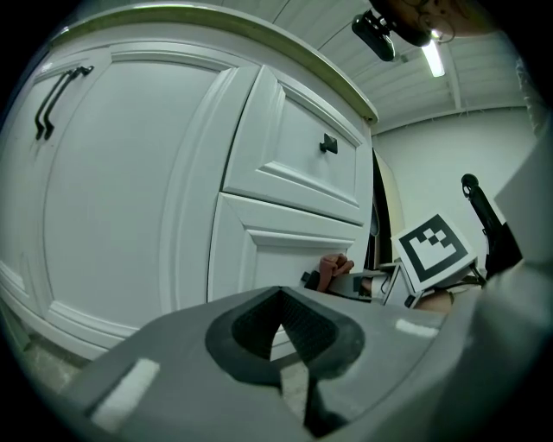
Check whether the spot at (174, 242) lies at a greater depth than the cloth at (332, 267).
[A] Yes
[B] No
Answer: [B] No
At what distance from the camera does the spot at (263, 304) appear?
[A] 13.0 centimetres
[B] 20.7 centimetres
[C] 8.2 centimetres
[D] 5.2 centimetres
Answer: [C] 8.2 centimetres
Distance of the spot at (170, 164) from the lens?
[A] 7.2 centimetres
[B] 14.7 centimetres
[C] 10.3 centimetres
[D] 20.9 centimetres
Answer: [C] 10.3 centimetres
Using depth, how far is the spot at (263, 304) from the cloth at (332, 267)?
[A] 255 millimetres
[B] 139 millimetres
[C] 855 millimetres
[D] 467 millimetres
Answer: [B] 139 millimetres
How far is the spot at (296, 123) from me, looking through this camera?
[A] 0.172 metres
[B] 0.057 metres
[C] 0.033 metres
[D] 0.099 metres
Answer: [A] 0.172 metres
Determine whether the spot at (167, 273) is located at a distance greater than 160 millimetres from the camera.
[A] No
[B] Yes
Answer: [A] No
